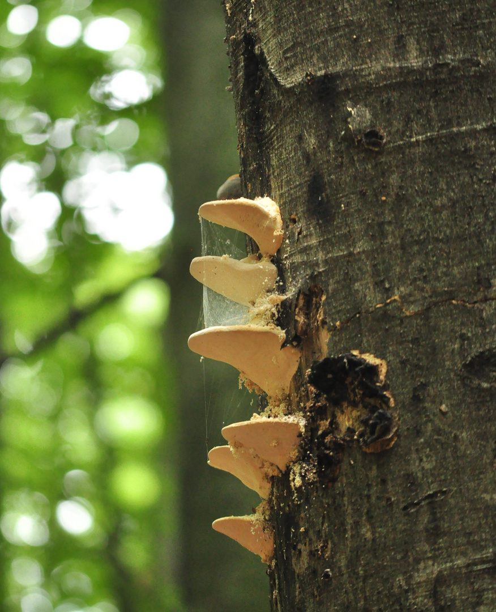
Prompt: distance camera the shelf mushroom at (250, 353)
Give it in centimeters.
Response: Seen from the camera, the shelf mushroom at (250, 353) lies at a depth of 54.9 centimeters.

